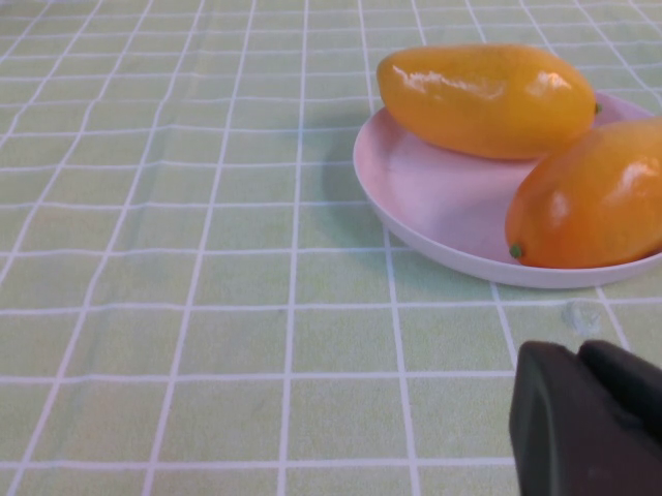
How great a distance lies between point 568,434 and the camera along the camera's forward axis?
0.079 meters

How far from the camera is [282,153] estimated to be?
1.287 feet

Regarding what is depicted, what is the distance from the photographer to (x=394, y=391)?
0.255 metres

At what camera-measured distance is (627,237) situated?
27.4 cm

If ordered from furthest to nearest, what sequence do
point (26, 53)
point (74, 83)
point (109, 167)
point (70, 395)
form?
point (26, 53) → point (74, 83) → point (109, 167) → point (70, 395)

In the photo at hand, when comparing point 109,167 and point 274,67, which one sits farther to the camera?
point 274,67

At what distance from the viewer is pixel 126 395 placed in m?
0.258

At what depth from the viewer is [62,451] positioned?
239 millimetres

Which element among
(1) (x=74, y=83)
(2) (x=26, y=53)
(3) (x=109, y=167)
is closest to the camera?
(3) (x=109, y=167)

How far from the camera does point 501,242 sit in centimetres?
32.0

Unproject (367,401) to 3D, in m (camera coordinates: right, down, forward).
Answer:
(0.016, 0.058, 0.251)

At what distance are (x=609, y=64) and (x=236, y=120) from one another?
0.931ft

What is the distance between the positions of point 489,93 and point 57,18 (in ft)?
1.420

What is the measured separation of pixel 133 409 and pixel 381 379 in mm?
101

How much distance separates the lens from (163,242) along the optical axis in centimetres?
33.1

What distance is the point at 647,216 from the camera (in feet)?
0.891

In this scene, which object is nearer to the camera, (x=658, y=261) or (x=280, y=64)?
(x=658, y=261)

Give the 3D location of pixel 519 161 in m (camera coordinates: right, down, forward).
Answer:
(0.114, -0.056, 0.370)

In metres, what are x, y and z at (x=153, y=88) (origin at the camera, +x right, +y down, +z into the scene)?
(-0.128, -0.125, 0.464)

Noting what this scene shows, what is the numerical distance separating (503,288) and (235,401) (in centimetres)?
13.5

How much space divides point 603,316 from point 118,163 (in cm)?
28.8

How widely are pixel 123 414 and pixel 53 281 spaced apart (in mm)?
95

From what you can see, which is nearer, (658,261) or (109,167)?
(658,261)
